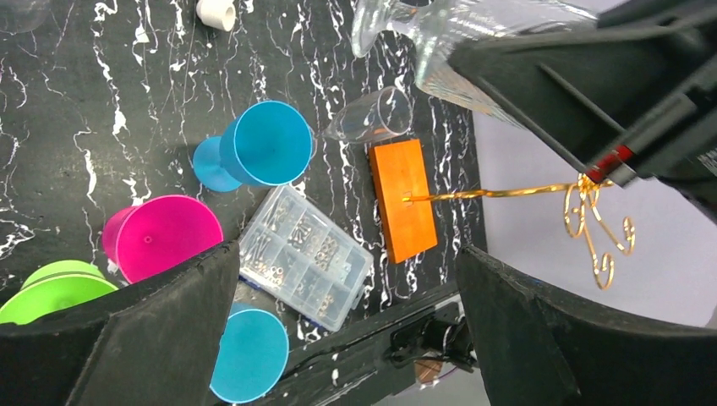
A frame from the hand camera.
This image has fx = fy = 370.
1. If the wrist rolled 180 degrees so the camera is upside down, would the blue cup at (x=257, y=156) show up to the left or right of the green cup at (x=68, y=282)?
Left.
2. If a visual-servo error is the blue cup at (x=257, y=156)'s pixel position minus the green cup at (x=68, y=282)'s, does the x part of that error point right or left?
Right.
3. Rotating the picture 90 degrees counterclockwise, which would sit farther right, the green cup at (x=68, y=282) or the blue cup at (x=257, y=156)?
The green cup.
